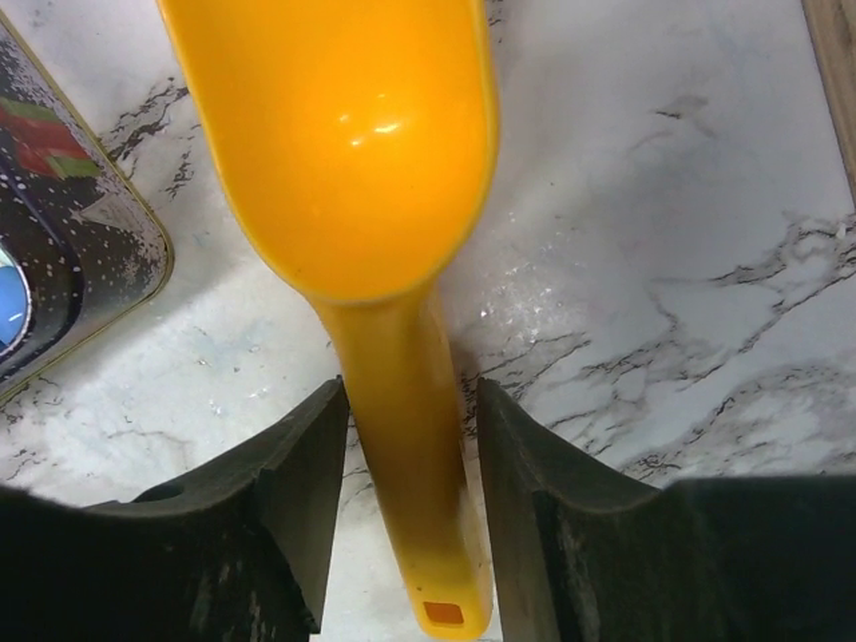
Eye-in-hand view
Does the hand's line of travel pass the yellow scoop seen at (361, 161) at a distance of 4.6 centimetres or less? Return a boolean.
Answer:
False
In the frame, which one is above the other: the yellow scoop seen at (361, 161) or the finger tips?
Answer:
In the frame, the yellow scoop seen at (361, 161) is above the finger tips.
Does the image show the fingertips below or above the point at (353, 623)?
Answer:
In the image, the fingertips are above the point at (353, 623).
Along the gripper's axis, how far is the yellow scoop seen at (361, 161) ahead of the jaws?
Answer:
It's 0.7 centimetres.
